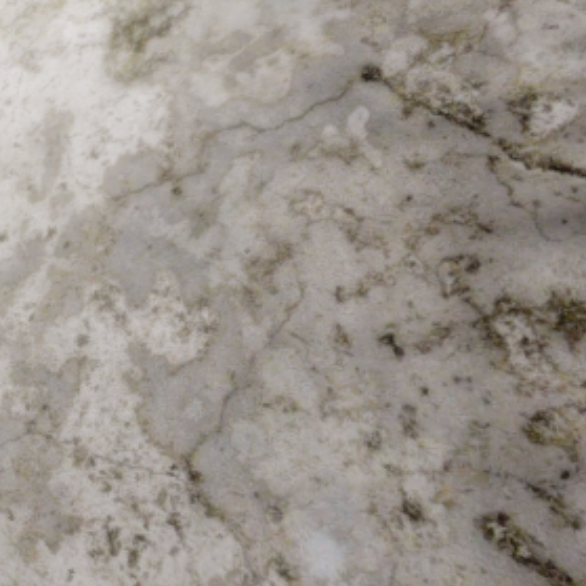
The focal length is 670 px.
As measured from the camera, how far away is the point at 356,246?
6.18ft

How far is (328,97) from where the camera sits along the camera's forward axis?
2.10 meters

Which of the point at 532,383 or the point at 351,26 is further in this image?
the point at 351,26

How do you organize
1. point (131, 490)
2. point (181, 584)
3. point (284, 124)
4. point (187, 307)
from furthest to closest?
point (284, 124), point (187, 307), point (131, 490), point (181, 584)

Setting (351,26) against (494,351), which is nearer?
(494,351)

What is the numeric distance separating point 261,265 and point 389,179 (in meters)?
0.43

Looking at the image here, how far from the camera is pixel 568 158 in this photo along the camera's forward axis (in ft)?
6.10

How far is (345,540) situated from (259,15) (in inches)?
66.1

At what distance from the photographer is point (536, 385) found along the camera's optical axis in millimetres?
1668

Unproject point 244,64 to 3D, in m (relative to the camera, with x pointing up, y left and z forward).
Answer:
(0.78, 0.17, 2.23)

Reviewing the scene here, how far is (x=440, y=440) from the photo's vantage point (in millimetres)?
1661

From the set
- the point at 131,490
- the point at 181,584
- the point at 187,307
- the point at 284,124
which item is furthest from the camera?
the point at 284,124

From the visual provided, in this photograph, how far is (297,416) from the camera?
5.72 ft

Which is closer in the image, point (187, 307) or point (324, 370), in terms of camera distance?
point (324, 370)

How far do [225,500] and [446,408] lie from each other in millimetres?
563

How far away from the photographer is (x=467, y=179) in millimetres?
1893

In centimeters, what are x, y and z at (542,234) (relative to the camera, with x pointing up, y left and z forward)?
(16, -59, 180)

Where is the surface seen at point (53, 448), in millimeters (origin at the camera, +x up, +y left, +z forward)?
(-429, 673, 1838)

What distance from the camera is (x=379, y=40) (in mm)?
2136

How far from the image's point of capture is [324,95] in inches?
82.7

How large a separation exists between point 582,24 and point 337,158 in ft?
2.50

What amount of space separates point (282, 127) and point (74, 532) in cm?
130

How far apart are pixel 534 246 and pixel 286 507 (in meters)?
0.87
